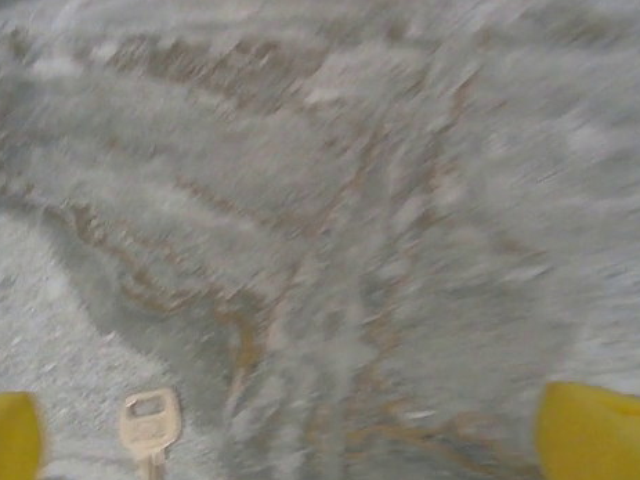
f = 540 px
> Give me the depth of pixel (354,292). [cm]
It's roughly 19.9 centimetres from the lens.
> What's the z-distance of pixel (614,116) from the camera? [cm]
It's 20.1 centimetres away.
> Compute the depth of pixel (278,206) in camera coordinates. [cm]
Approximately 22.0 centimetres.
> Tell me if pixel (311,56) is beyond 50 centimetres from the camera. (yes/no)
No.
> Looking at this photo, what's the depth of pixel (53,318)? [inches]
Roughly 8.8 inches from the viewpoint.
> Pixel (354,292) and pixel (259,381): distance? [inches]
Best guess: 1.8 inches.
